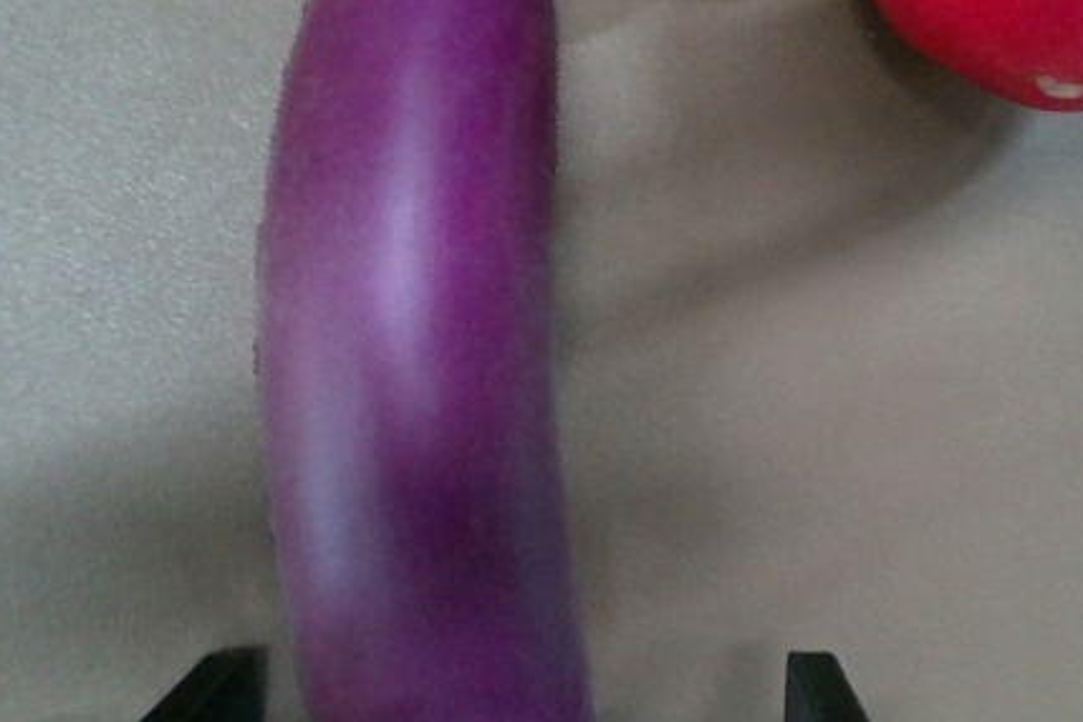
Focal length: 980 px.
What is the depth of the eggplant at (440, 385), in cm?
12.4
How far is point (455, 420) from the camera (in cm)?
11.8
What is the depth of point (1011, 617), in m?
0.190
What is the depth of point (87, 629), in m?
0.139
